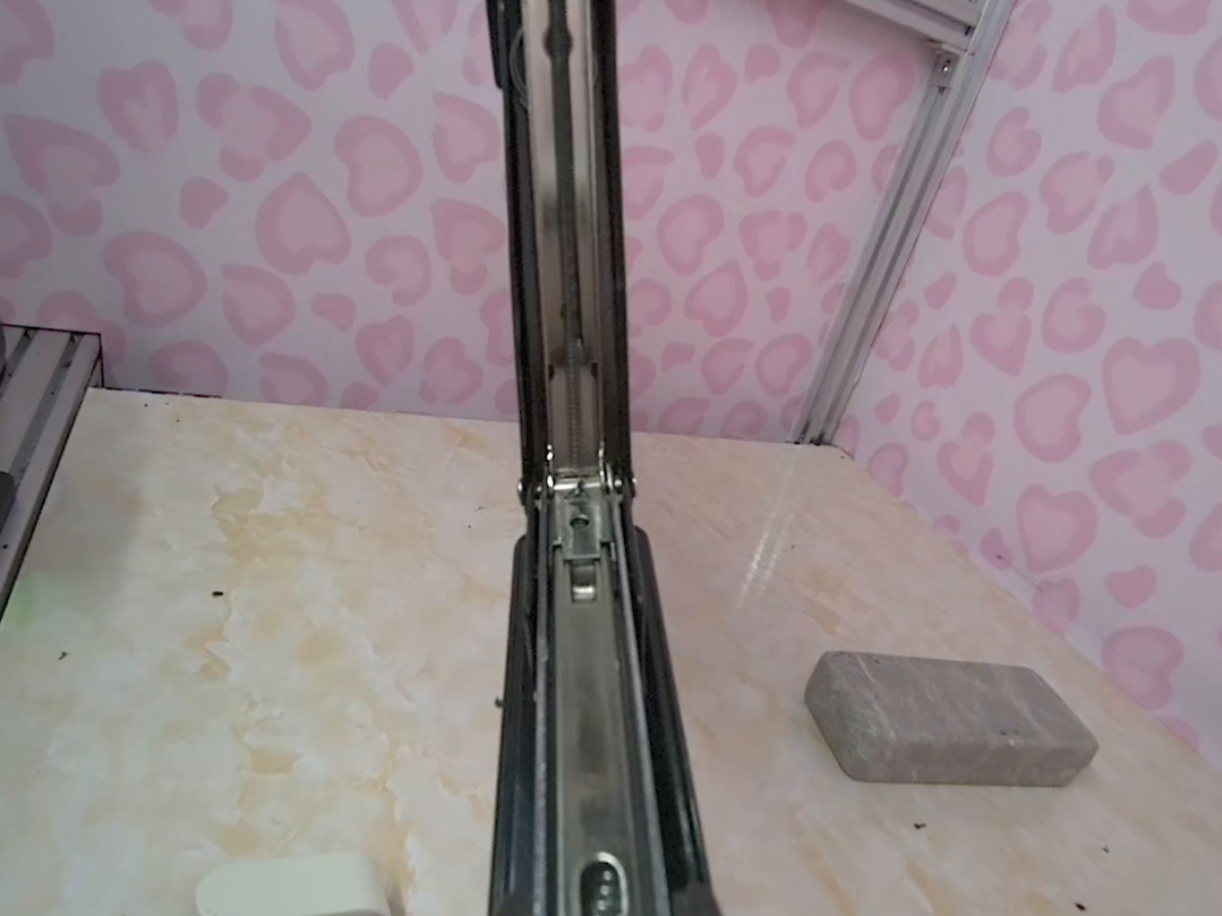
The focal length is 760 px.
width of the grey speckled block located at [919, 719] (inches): 2.8
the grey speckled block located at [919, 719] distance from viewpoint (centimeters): 41.8
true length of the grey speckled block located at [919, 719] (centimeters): 16.6
